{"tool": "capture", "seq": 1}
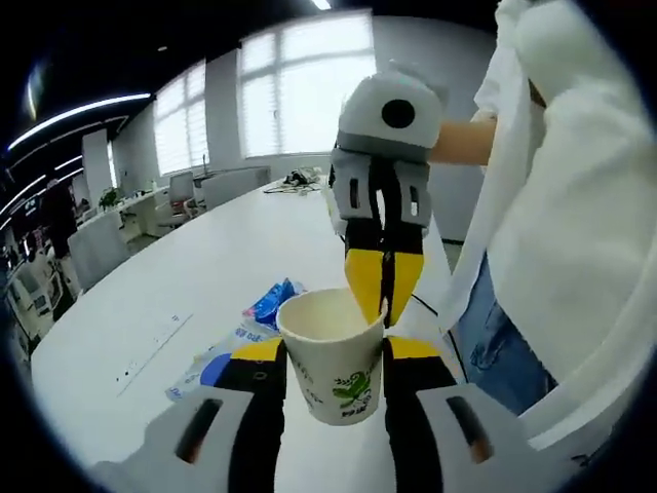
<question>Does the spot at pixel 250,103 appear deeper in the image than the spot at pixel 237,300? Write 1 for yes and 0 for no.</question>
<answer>1</answer>
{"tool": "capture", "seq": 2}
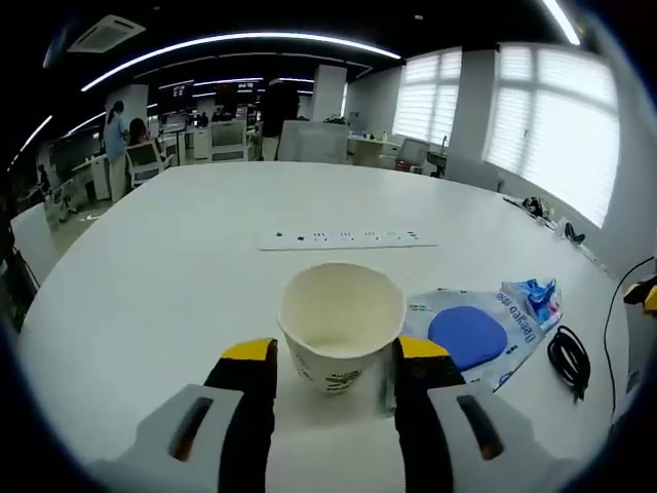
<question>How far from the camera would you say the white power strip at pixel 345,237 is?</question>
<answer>Its depth is about 33.2 cm.</answer>
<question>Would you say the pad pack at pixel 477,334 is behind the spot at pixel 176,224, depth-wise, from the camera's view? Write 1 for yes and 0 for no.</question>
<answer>0</answer>
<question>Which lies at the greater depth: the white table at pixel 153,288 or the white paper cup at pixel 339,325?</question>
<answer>The white table is deeper.</answer>
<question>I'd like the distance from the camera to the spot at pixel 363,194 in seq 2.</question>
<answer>About 53.0 cm from the camera.</answer>
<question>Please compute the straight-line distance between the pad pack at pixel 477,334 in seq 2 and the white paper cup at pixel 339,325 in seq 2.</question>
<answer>approx 15.4 cm</answer>
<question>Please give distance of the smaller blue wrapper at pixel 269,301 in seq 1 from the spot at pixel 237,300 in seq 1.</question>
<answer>Looks like 8.4 cm.</answer>
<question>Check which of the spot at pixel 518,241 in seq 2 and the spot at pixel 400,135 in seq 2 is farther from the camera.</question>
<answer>The spot at pixel 400,135 in seq 2, it's more distant.</answer>
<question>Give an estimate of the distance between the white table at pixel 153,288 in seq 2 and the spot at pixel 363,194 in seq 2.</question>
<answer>It comes to 48.1 cm.</answer>
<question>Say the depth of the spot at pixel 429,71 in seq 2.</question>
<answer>Roughly 257.8 cm from the viewpoint.</answer>
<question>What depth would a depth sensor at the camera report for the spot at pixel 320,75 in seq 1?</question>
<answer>The spot at pixel 320,75 in seq 1 sits about 178.3 cm away.</answer>
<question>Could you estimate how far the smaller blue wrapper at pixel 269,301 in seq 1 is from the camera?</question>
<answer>Somewhere near 44.6 cm.</answer>
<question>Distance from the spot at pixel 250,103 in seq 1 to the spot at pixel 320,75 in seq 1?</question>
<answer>I get 94.5 cm.</answer>
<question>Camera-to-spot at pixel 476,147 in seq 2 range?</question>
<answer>Somewhere near 210.9 cm.</answer>
